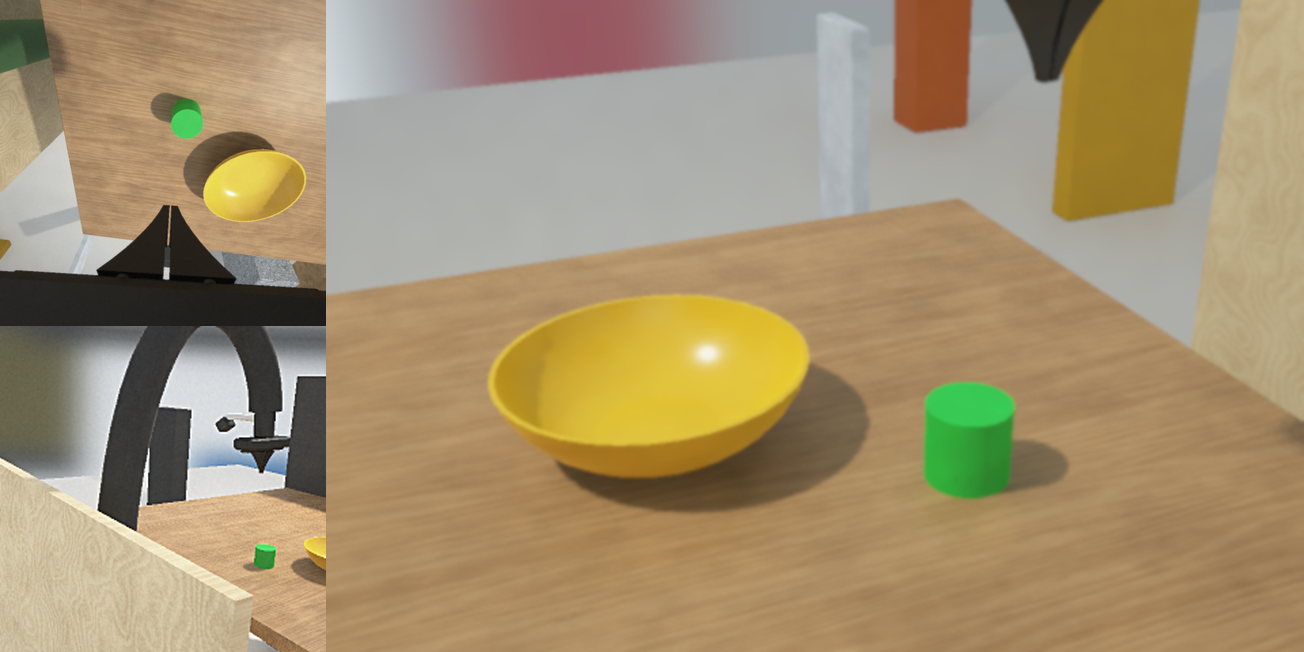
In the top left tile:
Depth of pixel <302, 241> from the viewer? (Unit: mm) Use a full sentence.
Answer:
Pixel <302, 241> is at a depth of 512 mm.
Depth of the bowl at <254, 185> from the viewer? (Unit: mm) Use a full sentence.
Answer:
The bowl at <254, 185> is at a depth of 396 mm.
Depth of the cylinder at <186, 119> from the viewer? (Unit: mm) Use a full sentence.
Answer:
The cylinder at <186, 119> is at a depth of 275 mm.
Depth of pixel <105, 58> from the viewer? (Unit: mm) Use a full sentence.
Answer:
Pixel <105, 58> is at a depth of 277 mm.
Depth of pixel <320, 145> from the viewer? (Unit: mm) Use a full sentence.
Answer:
Pixel <320, 145> is at a depth of 333 mm.
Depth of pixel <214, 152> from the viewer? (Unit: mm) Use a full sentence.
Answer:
Pixel <214, 152> is at a depth of 358 mm.
